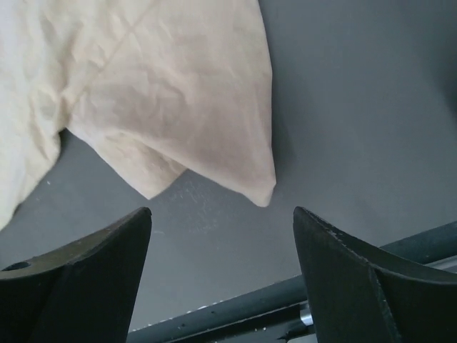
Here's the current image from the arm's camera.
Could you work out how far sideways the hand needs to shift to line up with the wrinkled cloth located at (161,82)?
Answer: Left: 49 mm
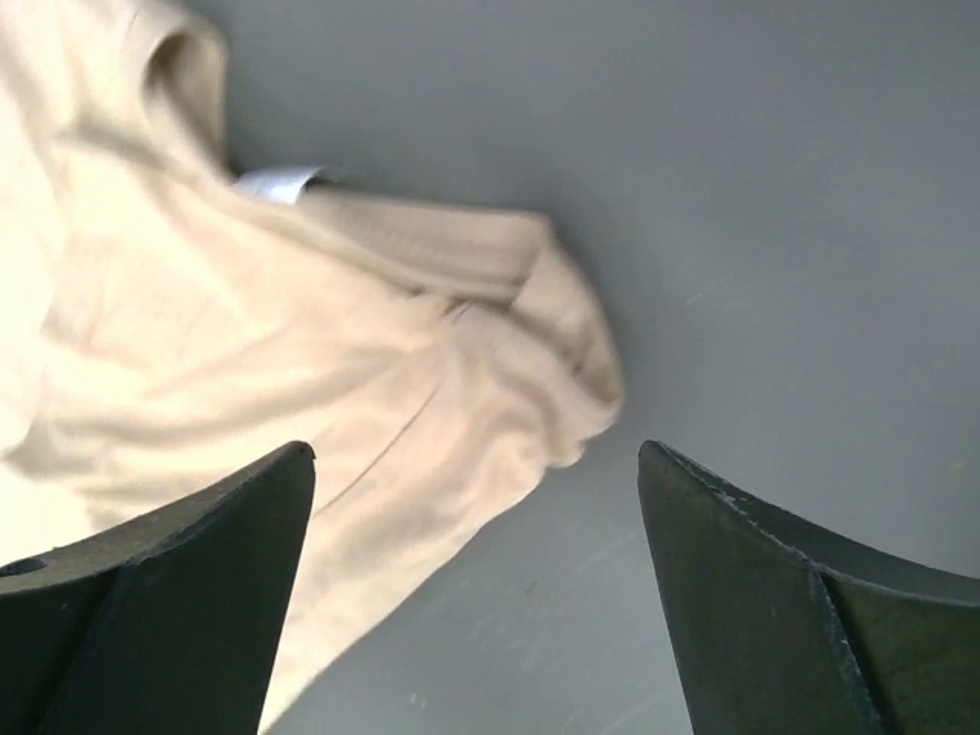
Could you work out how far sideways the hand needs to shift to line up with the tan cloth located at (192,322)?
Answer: Left: 126 mm
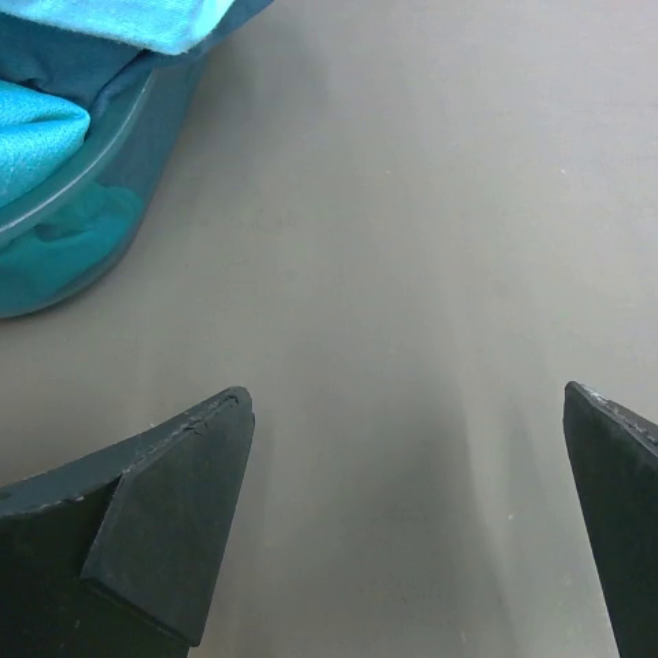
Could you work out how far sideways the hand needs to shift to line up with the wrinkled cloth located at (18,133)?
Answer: Left: 106 mm
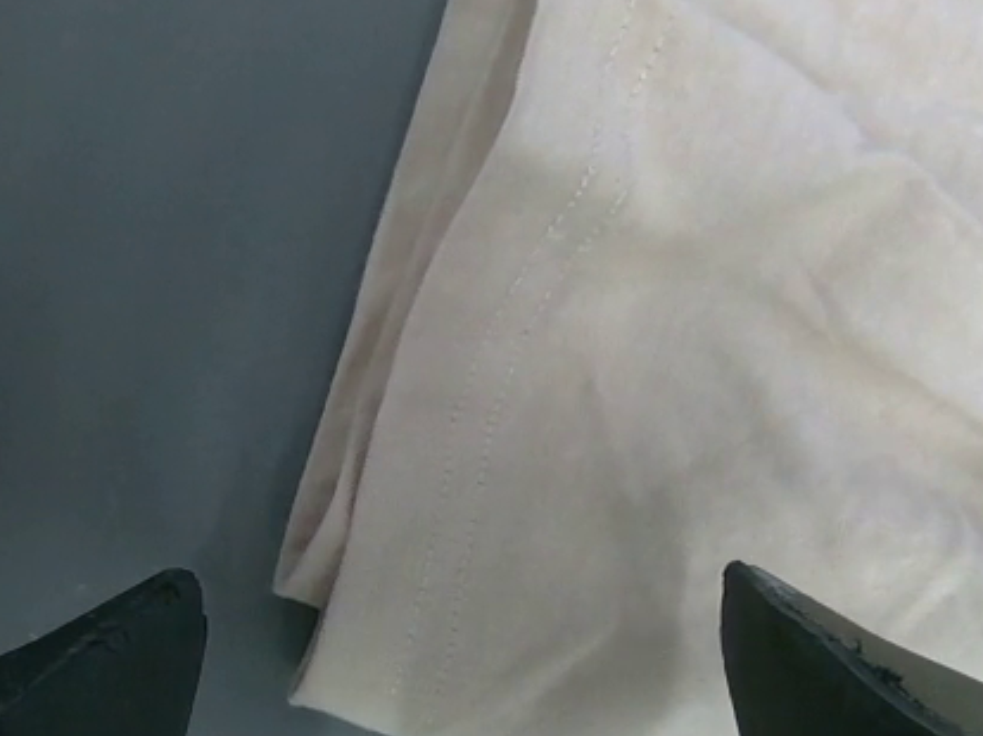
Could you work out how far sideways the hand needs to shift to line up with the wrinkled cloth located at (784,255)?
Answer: Right: 60 mm
